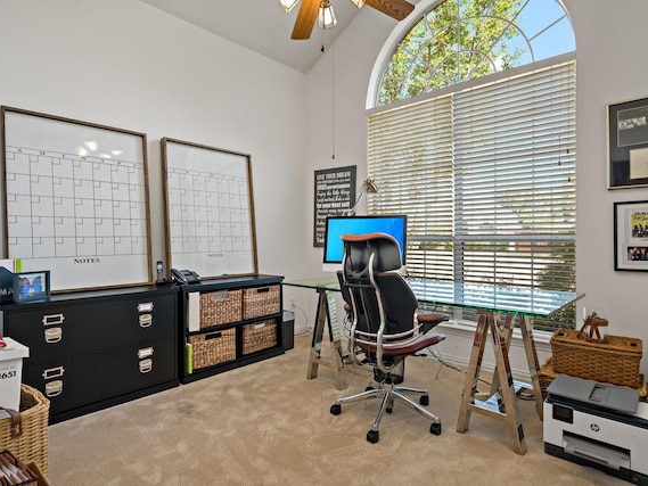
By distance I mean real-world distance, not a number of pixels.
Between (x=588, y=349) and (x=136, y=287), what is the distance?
9.88 ft

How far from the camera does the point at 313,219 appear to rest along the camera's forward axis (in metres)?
4.53

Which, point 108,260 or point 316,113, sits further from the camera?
point 316,113

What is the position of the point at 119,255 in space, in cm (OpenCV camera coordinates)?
(-153, 9, 298)

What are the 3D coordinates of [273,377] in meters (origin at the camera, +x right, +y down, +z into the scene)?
(-0.39, 1.04, 3.09)

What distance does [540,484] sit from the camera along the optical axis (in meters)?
1.78

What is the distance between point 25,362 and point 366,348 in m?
1.92

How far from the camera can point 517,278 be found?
3142 mm

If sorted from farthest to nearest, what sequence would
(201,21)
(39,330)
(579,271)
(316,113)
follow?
(316,113), (201,21), (579,271), (39,330)

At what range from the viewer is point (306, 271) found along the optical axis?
457cm

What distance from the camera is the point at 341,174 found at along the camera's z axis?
13.9ft

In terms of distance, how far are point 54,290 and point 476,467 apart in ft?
8.94

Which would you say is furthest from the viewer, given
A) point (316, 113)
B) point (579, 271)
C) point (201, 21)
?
point (316, 113)

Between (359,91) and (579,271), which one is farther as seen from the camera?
(359,91)

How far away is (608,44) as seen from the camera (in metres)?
2.66

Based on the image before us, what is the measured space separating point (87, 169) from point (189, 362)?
1592 mm

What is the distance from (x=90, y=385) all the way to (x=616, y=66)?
156 inches

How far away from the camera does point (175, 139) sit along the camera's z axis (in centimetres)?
342

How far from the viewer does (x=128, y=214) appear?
3.05 meters

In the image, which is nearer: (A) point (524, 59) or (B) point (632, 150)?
(B) point (632, 150)

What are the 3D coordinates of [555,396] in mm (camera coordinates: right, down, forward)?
(1148, 763, 1991)

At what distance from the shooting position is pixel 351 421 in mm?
2370

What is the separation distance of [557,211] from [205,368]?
290 cm
